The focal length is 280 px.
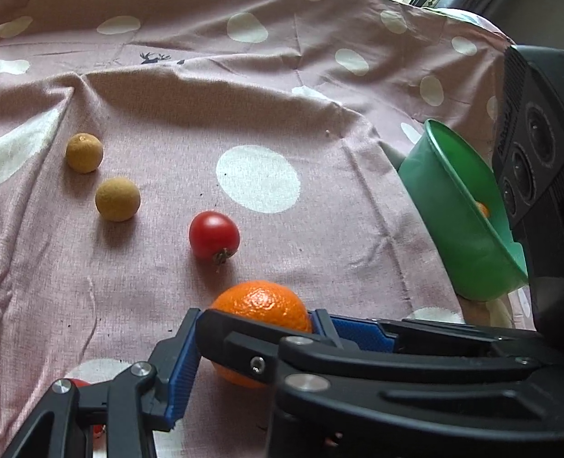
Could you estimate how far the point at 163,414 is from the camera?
0.06 m

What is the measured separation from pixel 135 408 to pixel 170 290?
85 mm

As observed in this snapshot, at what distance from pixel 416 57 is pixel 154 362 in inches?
26.13

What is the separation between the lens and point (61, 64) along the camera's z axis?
19.5cm

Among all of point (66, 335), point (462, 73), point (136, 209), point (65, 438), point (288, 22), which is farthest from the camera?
point (462, 73)

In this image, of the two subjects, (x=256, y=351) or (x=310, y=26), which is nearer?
(x=256, y=351)

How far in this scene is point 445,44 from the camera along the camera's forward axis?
18.36 inches

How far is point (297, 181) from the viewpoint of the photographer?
8.73 inches

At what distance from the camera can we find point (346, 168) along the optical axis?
241mm

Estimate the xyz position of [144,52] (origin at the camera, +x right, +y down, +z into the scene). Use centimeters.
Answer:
(-15.7, -21.5, 25.6)

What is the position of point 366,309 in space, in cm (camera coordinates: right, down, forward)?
(5.7, 5.3, 17.6)

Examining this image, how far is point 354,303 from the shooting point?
17.6 cm

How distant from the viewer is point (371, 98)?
415 millimetres

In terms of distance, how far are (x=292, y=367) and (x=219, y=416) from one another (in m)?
0.08

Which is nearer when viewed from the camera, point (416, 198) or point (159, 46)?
point (416, 198)

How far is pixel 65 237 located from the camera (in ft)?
0.40

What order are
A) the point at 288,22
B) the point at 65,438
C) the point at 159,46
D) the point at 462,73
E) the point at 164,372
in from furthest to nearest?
the point at 462,73
the point at 288,22
the point at 159,46
the point at 164,372
the point at 65,438

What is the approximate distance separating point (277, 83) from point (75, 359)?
1.101 ft

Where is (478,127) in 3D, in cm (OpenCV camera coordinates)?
(44.6, -23.5, 48.9)

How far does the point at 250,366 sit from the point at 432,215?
19.2cm

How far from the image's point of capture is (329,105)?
0.856 feet

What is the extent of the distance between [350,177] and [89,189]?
0.20 m

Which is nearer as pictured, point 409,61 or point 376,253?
point 376,253
